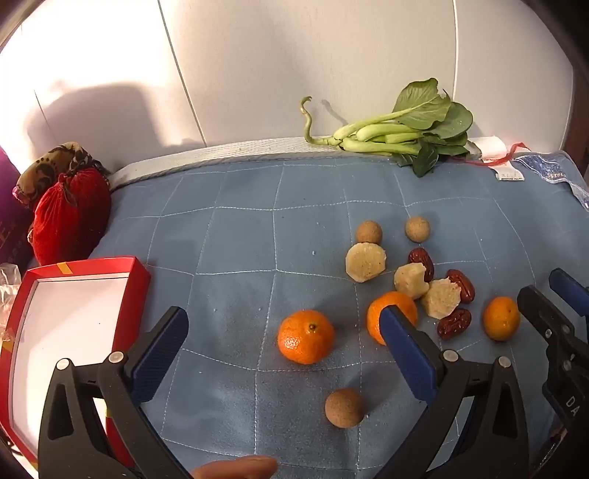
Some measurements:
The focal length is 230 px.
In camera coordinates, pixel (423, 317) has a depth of thirteen centimetres.
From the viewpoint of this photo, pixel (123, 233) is twenty-three centimetres away.
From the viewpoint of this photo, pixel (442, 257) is sixteen centimetres away.
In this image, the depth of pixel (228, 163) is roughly twenty-eight centimetres.
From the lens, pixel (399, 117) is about twenty-three centimetres away.
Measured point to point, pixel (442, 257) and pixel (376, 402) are twelve centimetres apart.
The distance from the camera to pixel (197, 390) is twelve centimetres.
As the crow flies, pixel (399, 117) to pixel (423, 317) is twenty-four centimetres.
